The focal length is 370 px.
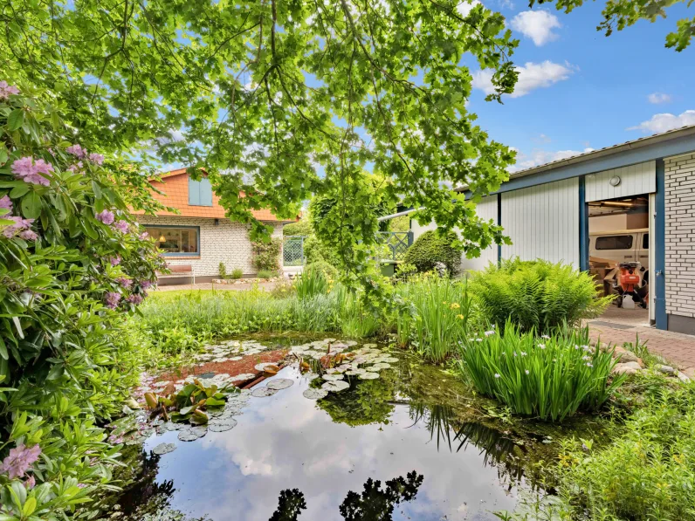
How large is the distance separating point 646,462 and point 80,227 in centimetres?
271

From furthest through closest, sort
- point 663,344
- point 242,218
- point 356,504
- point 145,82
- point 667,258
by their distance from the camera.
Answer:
point 667,258 > point 663,344 > point 145,82 > point 242,218 > point 356,504

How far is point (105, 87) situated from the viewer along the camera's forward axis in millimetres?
3023

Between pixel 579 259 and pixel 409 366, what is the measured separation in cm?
464

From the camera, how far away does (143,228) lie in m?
2.68

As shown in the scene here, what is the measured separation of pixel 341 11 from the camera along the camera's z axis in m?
2.63

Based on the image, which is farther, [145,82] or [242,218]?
[145,82]

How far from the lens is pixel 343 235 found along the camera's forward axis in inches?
86.2

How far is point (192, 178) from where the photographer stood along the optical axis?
2469 millimetres

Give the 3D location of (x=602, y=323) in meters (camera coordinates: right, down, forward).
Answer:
(4.31, 1.06, 6.04)

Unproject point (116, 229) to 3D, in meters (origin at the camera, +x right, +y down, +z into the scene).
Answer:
(-0.96, -0.13, 1.57)

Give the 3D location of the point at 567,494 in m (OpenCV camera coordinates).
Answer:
(1.08, 1.15, 1.77)

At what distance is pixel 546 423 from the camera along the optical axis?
2.61 meters

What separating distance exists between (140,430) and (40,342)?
7.14 feet

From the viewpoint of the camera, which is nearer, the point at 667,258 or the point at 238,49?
the point at 238,49

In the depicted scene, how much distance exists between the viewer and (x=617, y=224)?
878cm

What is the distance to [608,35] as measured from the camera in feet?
6.77

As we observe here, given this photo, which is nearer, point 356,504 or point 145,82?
point 356,504

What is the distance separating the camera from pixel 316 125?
2.52 metres

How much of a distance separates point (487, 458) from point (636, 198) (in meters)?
6.44

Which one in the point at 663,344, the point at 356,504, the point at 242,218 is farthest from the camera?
the point at 663,344

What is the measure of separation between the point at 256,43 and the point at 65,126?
2064 millimetres

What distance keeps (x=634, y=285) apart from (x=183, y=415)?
351 inches
